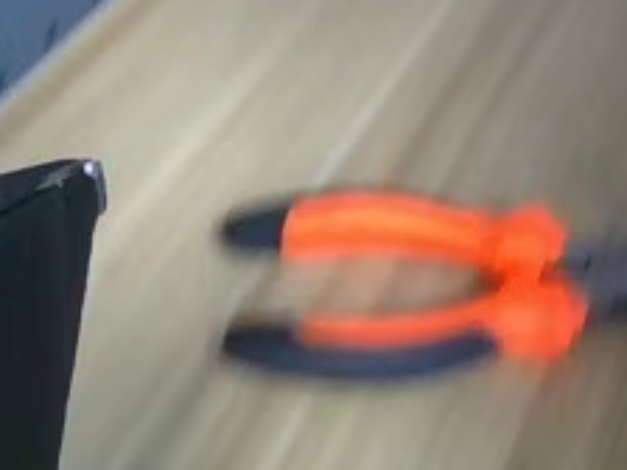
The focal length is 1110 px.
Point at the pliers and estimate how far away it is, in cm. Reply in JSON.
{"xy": [555, 281], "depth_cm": 29.6}
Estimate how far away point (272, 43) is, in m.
0.364
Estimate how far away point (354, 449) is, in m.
0.276
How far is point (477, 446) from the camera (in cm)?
27.9
